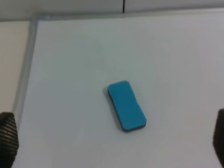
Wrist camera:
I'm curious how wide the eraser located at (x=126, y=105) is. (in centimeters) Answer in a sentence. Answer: A gripper closing on the eraser located at (x=126, y=105) needs an opening of about 4.8 cm.
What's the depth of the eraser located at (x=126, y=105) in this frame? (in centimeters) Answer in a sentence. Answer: The eraser located at (x=126, y=105) is at a depth of 48.7 cm.
